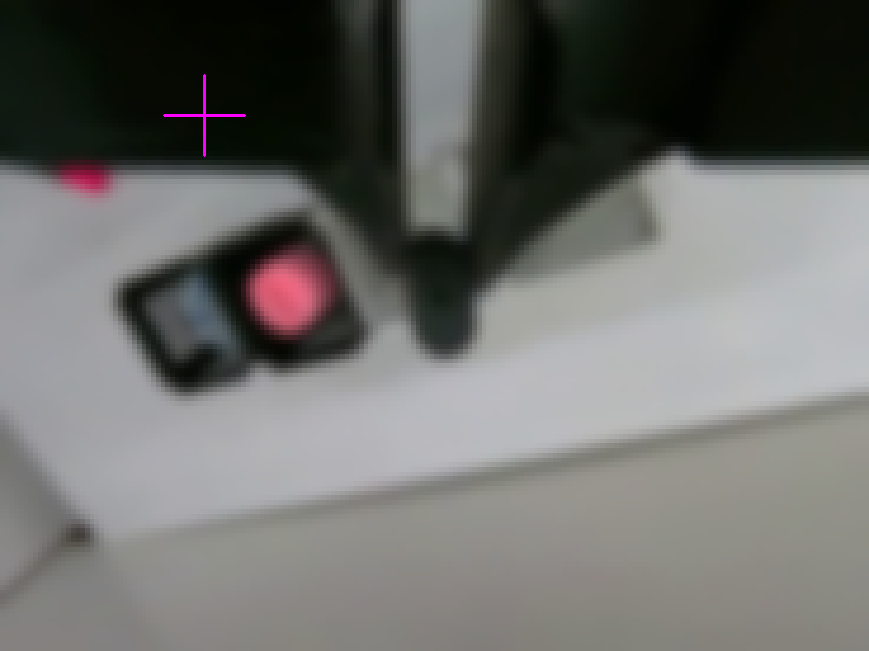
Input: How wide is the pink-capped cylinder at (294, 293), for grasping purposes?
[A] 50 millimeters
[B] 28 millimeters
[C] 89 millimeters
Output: A
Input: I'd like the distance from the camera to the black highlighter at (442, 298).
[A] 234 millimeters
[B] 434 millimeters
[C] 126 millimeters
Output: C
